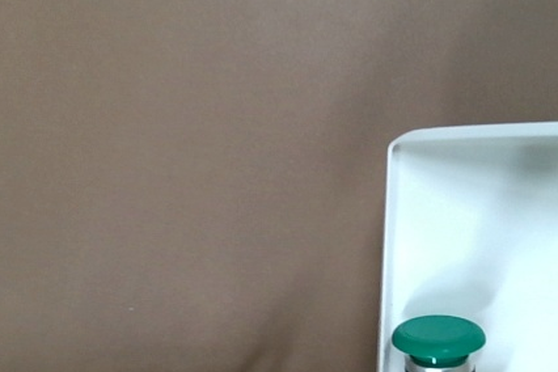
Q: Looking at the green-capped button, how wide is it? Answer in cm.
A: 3.7
